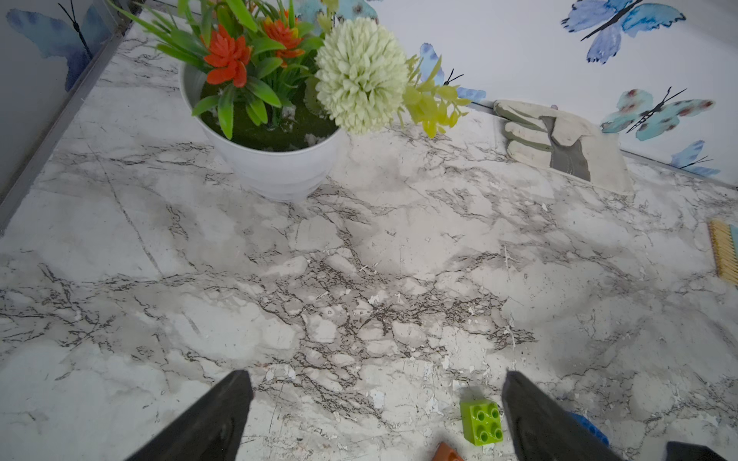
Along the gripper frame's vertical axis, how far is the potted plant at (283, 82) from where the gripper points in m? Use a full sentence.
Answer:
Viewed through the wrist-mounted camera, the potted plant at (283, 82) is displaced vertically from the gripper's boresight by 0.096 m up.
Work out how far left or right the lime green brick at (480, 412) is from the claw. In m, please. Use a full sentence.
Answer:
The lateral offset of the lime green brick at (480, 412) from the gripper fingertips is 0.107 m to the right.
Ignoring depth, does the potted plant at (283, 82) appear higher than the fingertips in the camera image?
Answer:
Yes.
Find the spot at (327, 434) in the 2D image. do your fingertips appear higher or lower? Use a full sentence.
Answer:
The fingertips are higher in the 2D image.
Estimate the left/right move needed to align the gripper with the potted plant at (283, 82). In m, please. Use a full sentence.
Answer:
The lateral move that lines the hand up with the potted plant at (283, 82) is 0.062 m to the left.
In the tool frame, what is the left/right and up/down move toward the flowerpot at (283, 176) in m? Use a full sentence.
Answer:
The planar move that aligns the end effector with the flowerpot at (283, 176) is 0.075 m to the left and 0.031 m up.
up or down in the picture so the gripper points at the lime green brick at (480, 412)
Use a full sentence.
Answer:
Seen from the hand camera, aiming at the lime green brick at (480, 412) calls for a shift down.
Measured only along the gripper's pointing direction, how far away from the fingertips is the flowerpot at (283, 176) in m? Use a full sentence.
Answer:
In the gripper's forward direction, the gap from the tips to the flowerpot at (283, 176) measures 0.152 m.
